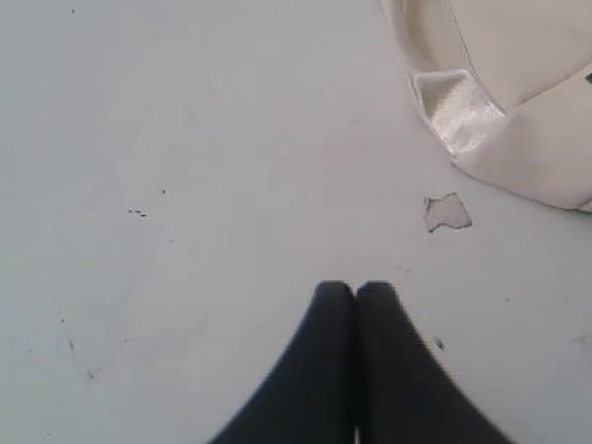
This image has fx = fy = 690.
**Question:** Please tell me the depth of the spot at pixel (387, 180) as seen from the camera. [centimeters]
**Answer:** 34.2 cm

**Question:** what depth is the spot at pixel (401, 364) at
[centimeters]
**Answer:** 9.0 cm

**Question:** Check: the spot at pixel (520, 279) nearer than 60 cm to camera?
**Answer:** Yes

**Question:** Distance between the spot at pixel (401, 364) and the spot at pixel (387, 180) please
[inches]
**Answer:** 10.1 in

